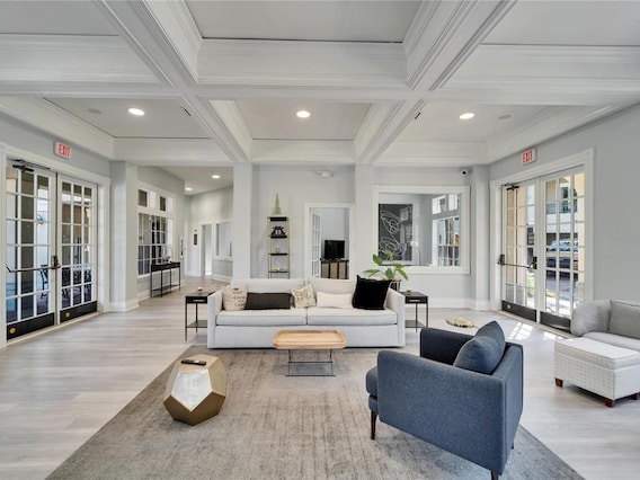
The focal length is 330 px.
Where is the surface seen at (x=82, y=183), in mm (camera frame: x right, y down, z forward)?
(-4037, -968, 5560)

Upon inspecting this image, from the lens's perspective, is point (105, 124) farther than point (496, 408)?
Yes

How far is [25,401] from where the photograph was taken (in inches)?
106

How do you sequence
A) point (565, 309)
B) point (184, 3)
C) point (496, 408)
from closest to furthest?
point (496, 408)
point (184, 3)
point (565, 309)

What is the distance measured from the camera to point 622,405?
2.75 metres

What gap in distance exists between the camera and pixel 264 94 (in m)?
3.29

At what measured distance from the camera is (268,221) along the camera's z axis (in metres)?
6.38

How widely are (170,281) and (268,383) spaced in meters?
6.59

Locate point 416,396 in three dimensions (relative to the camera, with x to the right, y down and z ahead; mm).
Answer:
(556, 904, 1921)

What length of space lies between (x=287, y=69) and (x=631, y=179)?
152 inches

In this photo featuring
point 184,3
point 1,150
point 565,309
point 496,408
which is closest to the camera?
point 496,408

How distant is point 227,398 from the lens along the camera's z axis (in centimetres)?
277

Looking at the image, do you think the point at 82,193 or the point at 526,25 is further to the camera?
the point at 82,193

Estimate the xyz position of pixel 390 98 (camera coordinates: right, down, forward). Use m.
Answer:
(0.72, -1.45, 3.41)

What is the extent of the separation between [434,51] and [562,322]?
4.30 meters

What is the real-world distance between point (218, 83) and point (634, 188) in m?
4.48

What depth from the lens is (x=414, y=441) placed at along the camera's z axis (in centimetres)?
219

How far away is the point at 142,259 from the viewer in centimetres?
739

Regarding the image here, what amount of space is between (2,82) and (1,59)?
0.20 meters

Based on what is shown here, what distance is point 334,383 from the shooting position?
3.08 m

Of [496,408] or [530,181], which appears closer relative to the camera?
[496,408]

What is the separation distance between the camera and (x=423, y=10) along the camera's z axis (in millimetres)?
2570

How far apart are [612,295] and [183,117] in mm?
5955
